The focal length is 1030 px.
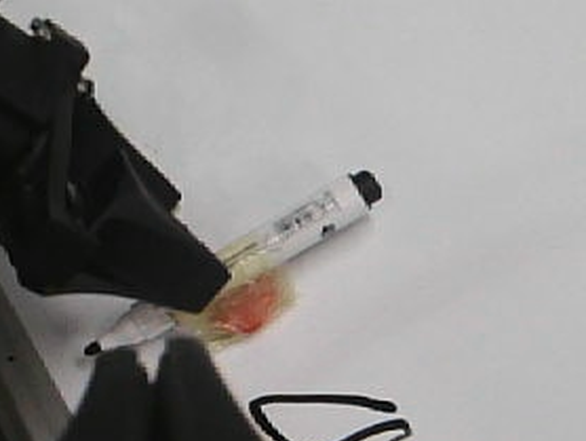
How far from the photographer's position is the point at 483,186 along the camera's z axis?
40.0 centimetres

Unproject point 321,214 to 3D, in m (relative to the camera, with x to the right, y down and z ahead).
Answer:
(0.010, -0.002, 0.385)

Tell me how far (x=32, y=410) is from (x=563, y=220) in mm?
215

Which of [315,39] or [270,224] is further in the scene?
[315,39]

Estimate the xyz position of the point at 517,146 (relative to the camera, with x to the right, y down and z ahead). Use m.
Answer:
(0.083, -0.028, 0.403)

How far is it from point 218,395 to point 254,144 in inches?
13.41

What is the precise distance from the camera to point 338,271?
1.326 feet

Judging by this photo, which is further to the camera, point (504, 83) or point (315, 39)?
point (315, 39)

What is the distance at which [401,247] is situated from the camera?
1.315 feet

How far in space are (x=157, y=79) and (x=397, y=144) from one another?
116mm

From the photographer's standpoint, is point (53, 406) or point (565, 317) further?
point (53, 406)

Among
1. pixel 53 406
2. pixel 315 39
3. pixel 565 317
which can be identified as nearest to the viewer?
pixel 565 317

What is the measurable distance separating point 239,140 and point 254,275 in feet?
0.243

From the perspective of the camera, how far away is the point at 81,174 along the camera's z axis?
0.322 meters

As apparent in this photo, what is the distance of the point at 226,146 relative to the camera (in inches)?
17.28

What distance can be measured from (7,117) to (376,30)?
18.5 cm

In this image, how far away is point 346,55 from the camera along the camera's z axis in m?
0.440

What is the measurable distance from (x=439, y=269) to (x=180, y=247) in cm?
10.3

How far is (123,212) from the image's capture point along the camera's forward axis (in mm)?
323

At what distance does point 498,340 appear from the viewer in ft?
1.239

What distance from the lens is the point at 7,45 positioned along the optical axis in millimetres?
310

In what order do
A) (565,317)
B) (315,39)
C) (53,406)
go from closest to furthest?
(565,317) → (53,406) → (315,39)

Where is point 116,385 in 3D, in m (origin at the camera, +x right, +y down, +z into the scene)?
(-0.017, 0.016, 0.100)
